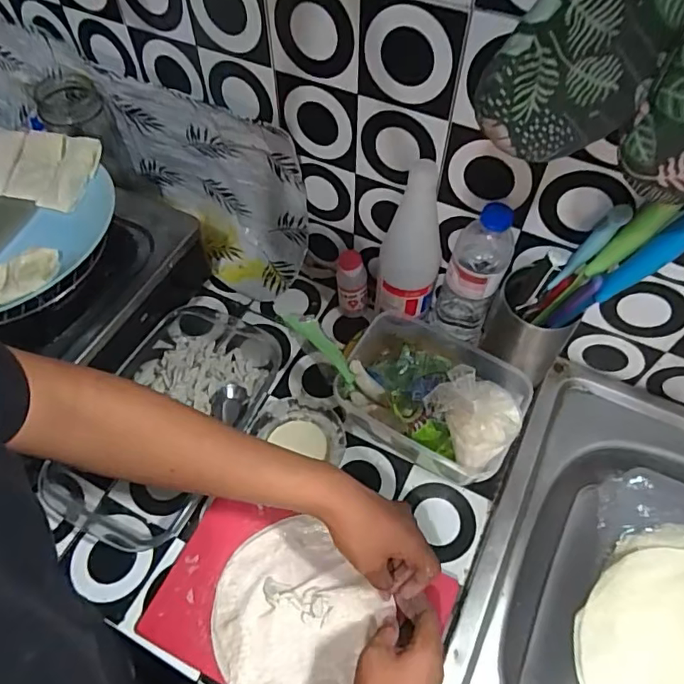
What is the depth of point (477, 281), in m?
0.588
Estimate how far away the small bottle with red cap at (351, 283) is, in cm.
69.1
